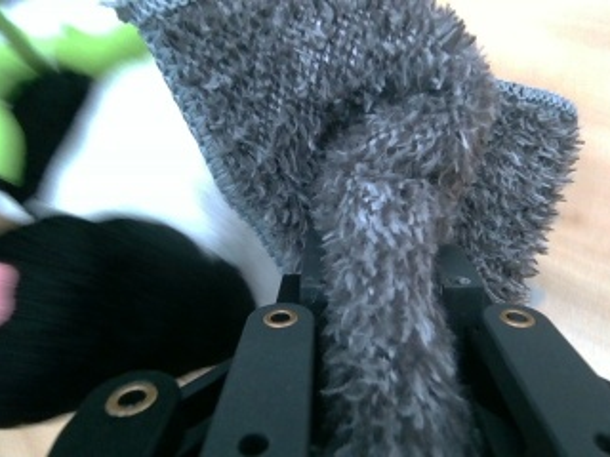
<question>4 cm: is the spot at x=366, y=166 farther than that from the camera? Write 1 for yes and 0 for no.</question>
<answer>1</answer>
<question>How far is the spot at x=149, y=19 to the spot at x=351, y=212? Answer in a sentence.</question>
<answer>It comes to 6.1 cm.</answer>
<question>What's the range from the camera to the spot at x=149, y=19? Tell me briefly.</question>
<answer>Looks like 9.2 cm.</answer>
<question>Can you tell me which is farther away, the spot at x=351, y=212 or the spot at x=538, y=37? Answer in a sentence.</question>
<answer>That would be the spot at x=538, y=37.</answer>
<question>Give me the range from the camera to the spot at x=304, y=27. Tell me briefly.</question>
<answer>9.4 cm from the camera.</answer>
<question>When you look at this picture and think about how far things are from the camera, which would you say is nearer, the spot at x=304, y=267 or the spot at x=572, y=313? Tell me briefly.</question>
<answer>Should be the spot at x=304, y=267.</answer>
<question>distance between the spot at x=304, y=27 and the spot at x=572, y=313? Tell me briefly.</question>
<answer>Roughly 14.5 cm.</answer>
